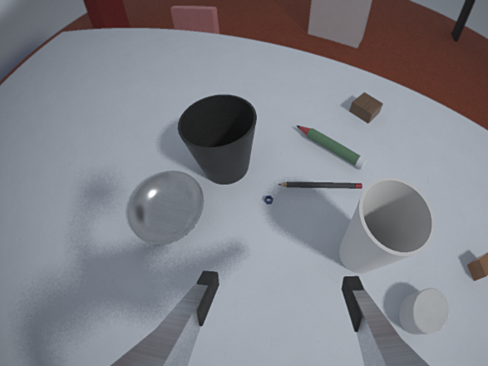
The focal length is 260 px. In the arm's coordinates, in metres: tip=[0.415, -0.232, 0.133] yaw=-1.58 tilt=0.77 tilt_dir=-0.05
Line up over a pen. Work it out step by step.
Pen: at (322, 185)
Spot straight below the gripper: (275, 301)
Gap right in the picture ≈ 0.053 m
Gap up in the picture ≈ 0.142 m
Picture right, in the arm's axes = (cos(yaw), sin(yaw)) = (cos(-1.58), sin(-1.58)) = (-0.009, -1.000)
Picture up, in the arm's axes = (-sin(yaw), cos(yaw)) = (1.000, -0.009)
Move = gap right * picture right + gap up * picture up = 0.053 * (-0.009, -1.000) + 0.142 * (1.000, -0.009) = (0.142, -0.054) m
Goal = tip + move = (0.415, -0.232) + (0.142, -0.054) = (0.557, -0.286) m
Length of the move = sqrt(0.142^2 + (-0.054)^2) = 0.152 m
Lined up already (within 0.02 m)? 0.152 >= 0.02, so no
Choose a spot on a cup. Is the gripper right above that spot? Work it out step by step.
Cup: at (389, 224)
Spot straight below the gripper: (275, 301)
Gap right in the picture ≈ 0.116 m
Gap up in the picture ≈ 0.074 m
Picture right, in the arm's axes = (cos(yaw), sin(yaw)) = (cos(-1.58), sin(-1.58)) = (-0.009, -1.000)
Picture up, in the arm's axes = (-sin(yaw), cos(yaw)) = (1.000, -0.009)
Move = gap right * picture right + gap up * picture up = 0.116 * (-0.009, -1.000) + 0.074 * (1.000, -0.009) = (0.073, -0.117) m
Goal = tip + move = (0.415, -0.232) + (0.073, -0.117) = (0.488, -0.349) m
Length of the move = sqrt(0.073^2 + (-0.117)^2) = 0.138 m
Lined up (within 0.02 m)? 0.138 >= 0.02, so no
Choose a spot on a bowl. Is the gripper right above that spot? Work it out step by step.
Bowl: at (165, 207)
Spot straight below the gripper: (275, 301)
Gap right in the picture ≈ -0.142 m
Gap up in the picture ≈ 0.101 m
Picture right, in the arm's axes = (cos(yaw), sin(yaw)) = (cos(-1.58), sin(-1.58)) = (-0.009, -1.000)
Picture up, in the arm's axes = (-sin(yaw), cos(yaw)) = (1.000, -0.009)
Move = gap right * picture right + gap up * picture up = -0.142 * (-0.009, -1.000) + 0.101 * (1.000, -0.009) = (0.102, 0.141) m
Goal = tip + move = (0.415, -0.232) + (0.102, 0.141) = (0.517, -0.091) m
Length of the move = sqrt(0.102^2 + 0.141^2) = 0.174 m
Lined up (within 0.02 m)? 0.174 >= 0.02, so no
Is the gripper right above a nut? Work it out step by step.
Nut: at (268, 197)
Spot straight below the gripper: (275, 301)
Gap right in the picture ≈ -0.013 m
Gap up in the picture ≈ 0.123 m
Picture right, in the arm's axes = (cos(yaw), sin(yaw)) = (cos(-1.58), sin(-1.58)) = (-0.009, -1.000)
Picture up, in the arm's axes = (-sin(yaw), cos(yaw)) = (1.000, -0.009)
Move = gap right * picture right + gap up * picture up = -0.013 * (-0.009, -1.000) + 0.123 * (1.000, -0.009) = (0.123, 0.012) m
Goal = tip + move = (0.415, -0.232) + (0.123, 0.012) = (0.538, -0.220) m
Length of the move = sqrt(0.123^2 + 0.012^2) = 0.124 m
Lined up (within 0.02 m)? 0.124 >= 0.02, so no
